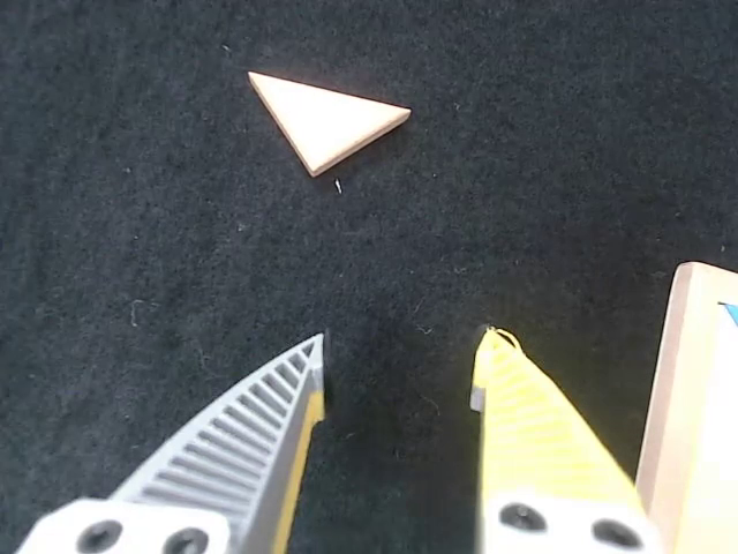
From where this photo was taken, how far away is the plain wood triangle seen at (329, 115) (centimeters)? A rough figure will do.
That's 15 cm.

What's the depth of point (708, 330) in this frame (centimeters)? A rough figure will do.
16 cm from the camera.

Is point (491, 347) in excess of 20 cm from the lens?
no

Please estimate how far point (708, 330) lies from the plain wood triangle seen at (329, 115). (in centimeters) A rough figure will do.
approx 13 cm

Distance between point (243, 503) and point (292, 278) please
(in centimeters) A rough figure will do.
I get 8 cm.

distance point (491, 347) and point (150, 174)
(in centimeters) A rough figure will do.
I'd say 11 cm.

